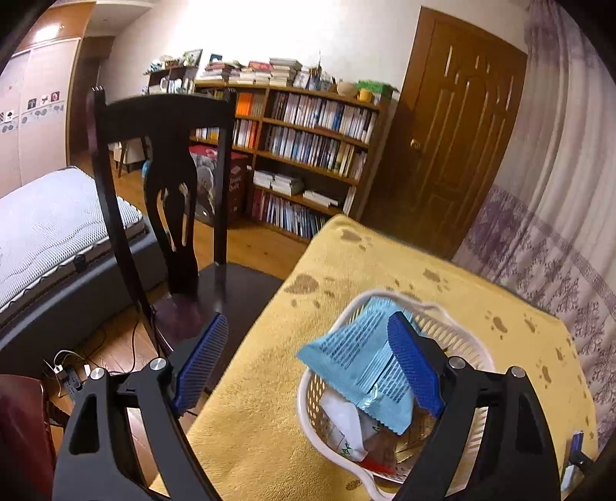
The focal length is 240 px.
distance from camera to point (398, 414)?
Around 10.2 centimetres
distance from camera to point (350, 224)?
Around 43.5 centimetres
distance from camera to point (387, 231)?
Around 171.3 centimetres
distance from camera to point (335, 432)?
Around 10.9 centimetres
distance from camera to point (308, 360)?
Around 12.4 centimetres
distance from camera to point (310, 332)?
Around 22.2 centimetres
